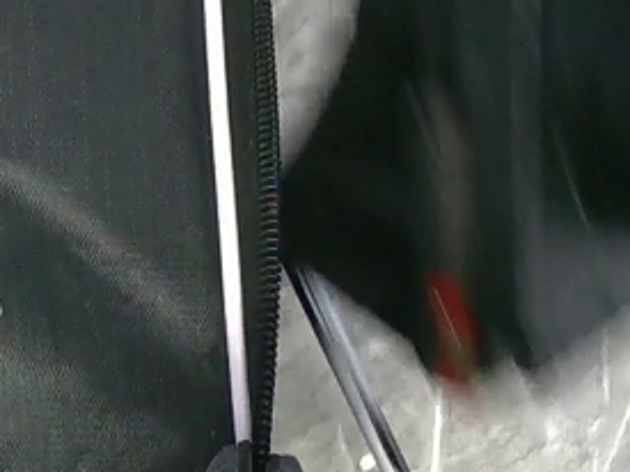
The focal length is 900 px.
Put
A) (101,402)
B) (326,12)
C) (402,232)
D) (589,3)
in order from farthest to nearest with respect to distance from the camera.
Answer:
(326,12), (101,402), (402,232), (589,3)

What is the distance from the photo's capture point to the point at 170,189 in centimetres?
21.3

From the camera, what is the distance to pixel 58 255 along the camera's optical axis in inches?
8.02

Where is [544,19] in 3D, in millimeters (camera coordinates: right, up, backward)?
(30, 28, -122)

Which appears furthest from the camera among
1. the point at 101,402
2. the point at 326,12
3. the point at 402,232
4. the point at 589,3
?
the point at 326,12

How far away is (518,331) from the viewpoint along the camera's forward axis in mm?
132

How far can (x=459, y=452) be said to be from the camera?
0.307 metres

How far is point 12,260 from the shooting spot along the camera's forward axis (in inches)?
7.97

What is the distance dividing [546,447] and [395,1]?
8.81 inches

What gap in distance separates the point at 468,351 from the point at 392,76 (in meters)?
0.052

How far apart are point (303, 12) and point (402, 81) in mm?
155

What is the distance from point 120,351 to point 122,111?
2.24 inches

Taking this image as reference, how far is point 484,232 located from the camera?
13.3 cm

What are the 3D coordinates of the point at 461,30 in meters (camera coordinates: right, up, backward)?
(0.020, 0.028, -0.130)

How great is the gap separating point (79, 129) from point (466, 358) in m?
0.115

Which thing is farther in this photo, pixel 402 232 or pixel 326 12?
pixel 326 12

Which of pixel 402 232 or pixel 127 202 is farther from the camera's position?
pixel 127 202

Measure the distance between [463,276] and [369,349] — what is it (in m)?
0.164

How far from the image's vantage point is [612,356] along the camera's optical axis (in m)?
0.344

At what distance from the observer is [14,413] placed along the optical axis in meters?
0.196

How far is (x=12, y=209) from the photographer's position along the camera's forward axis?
20.4 cm

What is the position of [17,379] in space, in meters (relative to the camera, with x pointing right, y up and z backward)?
(-0.067, -0.032, -0.198)

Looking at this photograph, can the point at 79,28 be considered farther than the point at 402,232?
Yes
